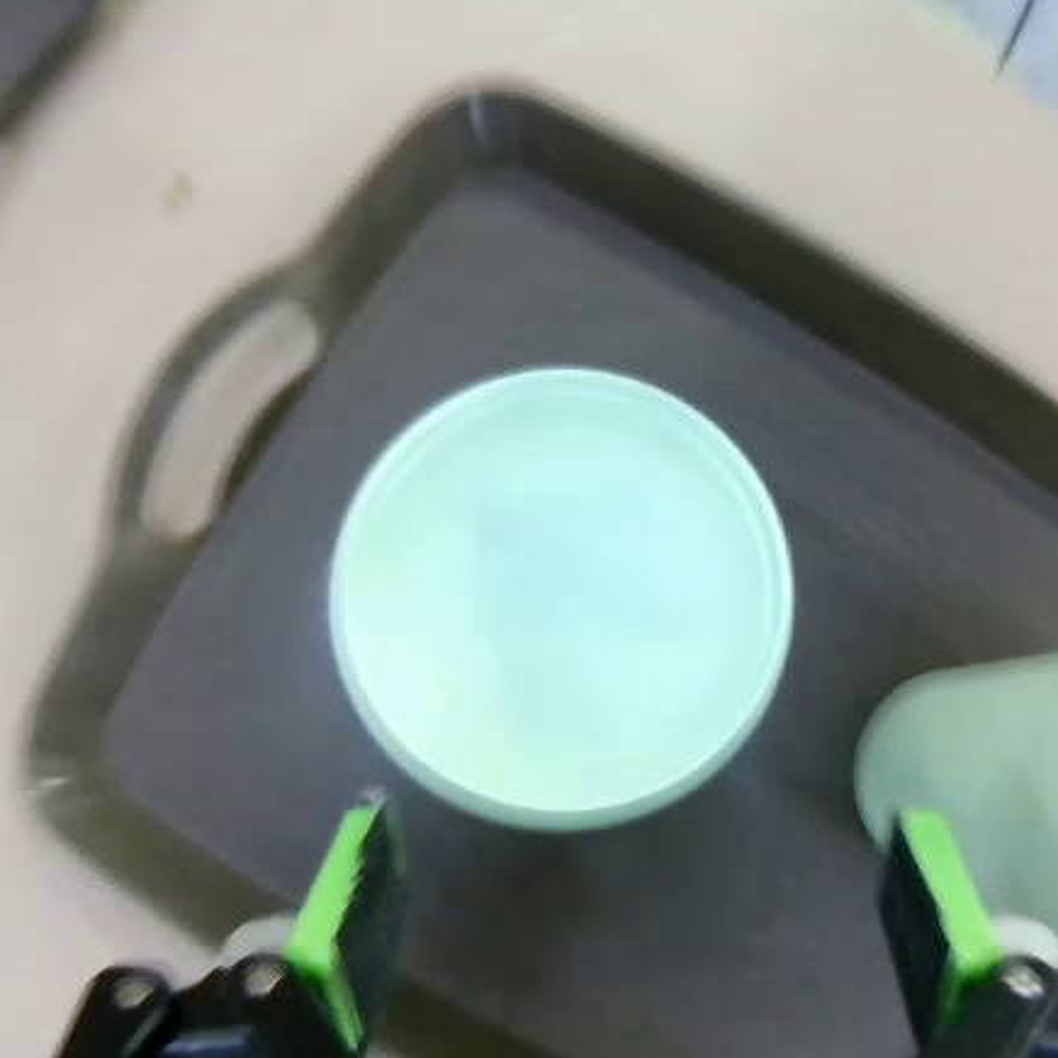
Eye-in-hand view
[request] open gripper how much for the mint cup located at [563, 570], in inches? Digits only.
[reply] 4.5
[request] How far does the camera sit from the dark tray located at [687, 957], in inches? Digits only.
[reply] 10.3
